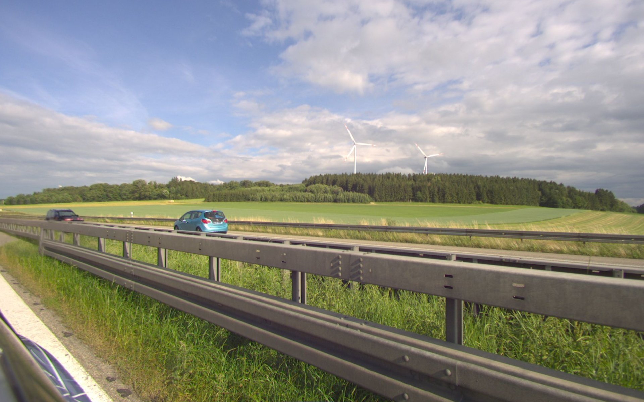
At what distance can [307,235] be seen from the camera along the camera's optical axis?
2093 centimetres

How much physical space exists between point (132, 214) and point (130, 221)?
87 centimetres

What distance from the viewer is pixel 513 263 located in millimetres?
9638

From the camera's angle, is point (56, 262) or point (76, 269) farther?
point (56, 262)

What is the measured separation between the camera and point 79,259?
236 inches

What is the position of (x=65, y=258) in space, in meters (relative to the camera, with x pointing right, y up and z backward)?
(-4.85, -1.10, -6.45)

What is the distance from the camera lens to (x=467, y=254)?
11.5 m

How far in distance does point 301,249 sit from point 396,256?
4.07m

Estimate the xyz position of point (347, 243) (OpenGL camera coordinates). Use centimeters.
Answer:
(149, -204, -1626)

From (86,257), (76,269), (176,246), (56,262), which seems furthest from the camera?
(176,246)

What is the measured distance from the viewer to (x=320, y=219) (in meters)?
21.1

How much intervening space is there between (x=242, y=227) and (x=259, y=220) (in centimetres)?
118

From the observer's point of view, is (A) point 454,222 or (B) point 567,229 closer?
(B) point 567,229

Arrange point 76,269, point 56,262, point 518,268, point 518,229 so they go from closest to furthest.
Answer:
point 76,269 < point 56,262 < point 518,268 < point 518,229

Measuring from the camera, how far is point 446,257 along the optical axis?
36.1ft

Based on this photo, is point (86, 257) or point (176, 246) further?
point (176, 246)

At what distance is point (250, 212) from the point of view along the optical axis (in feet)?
57.4

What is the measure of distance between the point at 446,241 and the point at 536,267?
6574 millimetres

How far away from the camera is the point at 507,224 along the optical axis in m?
14.6

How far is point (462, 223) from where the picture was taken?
51.6 ft

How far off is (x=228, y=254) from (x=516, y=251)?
435 inches

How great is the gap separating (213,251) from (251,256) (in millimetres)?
2477

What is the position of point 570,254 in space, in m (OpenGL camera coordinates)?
(9.11, -1.91, -12.01)
